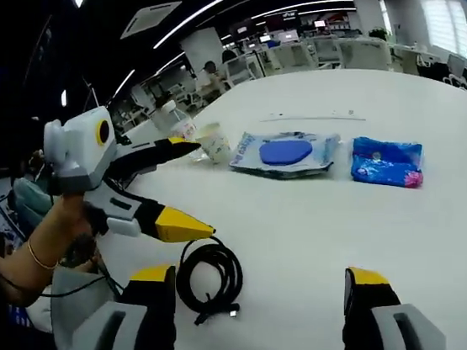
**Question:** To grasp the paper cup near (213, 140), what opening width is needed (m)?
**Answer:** 0.058 metres.

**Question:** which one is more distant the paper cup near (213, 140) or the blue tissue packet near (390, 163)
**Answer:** The paper cup.

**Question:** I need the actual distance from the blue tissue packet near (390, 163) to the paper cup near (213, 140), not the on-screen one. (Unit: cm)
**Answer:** 34.6 centimetres.

